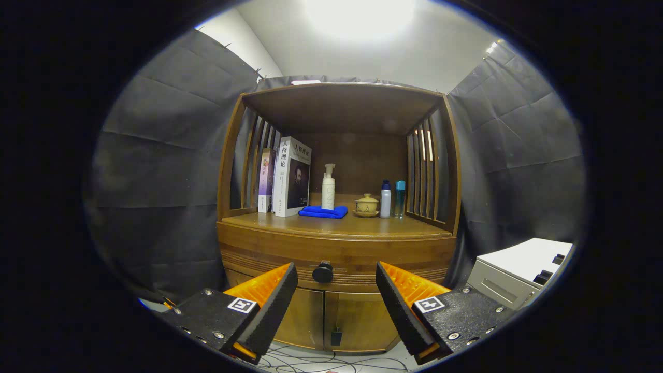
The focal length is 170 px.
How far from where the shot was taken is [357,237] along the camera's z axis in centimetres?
31.4

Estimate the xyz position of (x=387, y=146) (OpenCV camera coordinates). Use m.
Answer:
(0.212, -0.225, 0.662)

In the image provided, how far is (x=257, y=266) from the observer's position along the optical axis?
0.307 meters

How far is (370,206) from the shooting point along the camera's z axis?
0.535 m

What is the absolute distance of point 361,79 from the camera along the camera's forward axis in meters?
1.188

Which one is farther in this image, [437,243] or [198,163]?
[198,163]

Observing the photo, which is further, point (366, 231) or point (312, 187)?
point (312, 187)

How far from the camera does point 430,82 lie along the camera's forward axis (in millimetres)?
1308

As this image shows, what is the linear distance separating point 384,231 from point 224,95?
138.0 centimetres

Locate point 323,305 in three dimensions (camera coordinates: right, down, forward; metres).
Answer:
(-0.027, 0.282, 0.291)

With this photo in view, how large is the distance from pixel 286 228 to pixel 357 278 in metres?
0.187

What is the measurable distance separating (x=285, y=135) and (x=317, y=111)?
0.261 meters

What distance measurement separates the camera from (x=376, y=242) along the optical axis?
0.298 meters

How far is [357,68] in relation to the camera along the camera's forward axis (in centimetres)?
161.3

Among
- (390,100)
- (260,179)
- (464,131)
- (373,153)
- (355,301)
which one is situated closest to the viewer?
(355,301)

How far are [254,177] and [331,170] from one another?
25.9cm

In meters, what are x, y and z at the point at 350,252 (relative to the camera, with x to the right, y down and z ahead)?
(0.027, 0.125, 0.299)

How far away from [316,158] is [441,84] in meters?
1.890

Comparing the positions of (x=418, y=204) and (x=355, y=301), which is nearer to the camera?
(x=355, y=301)

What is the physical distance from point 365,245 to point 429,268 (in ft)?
0.516

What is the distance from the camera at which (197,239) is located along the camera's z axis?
680mm

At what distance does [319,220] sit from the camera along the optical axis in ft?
1.499

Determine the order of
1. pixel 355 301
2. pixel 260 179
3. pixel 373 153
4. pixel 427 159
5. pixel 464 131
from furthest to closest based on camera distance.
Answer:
pixel 464 131
pixel 373 153
pixel 260 179
pixel 427 159
pixel 355 301
